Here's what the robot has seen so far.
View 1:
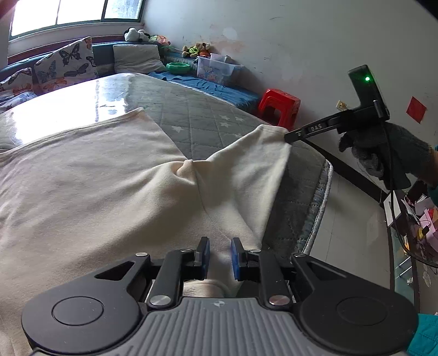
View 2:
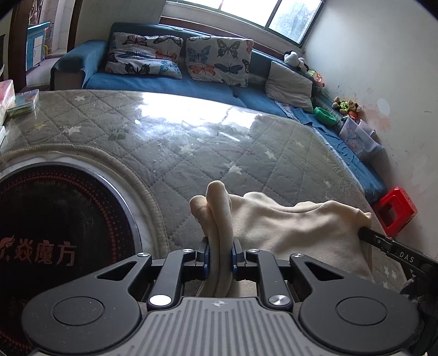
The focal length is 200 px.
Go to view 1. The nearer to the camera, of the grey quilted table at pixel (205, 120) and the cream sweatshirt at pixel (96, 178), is the cream sweatshirt.
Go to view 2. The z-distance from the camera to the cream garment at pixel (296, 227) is 0.204 m.
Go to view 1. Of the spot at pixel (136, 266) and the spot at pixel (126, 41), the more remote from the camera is the spot at pixel (126, 41).
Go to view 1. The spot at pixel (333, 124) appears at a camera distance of 0.236 m.
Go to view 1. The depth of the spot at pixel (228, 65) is 1.734 m.
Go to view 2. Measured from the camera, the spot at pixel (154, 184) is 0.228 m away.
